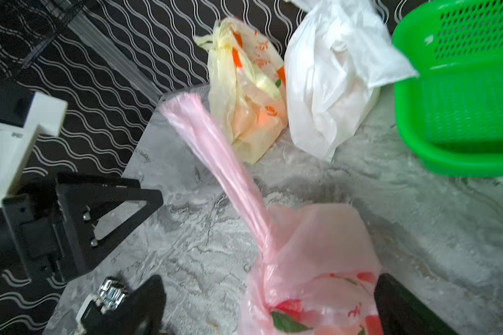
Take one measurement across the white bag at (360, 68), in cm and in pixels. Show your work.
True size: about 15.6 cm
Edge pixels: (286, 75), (410, 64)
Apparent size = sqrt((410 - 286)^2 + (75 - 64)^2) = 124 px
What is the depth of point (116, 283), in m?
0.428
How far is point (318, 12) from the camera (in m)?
0.300
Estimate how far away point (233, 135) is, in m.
0.414
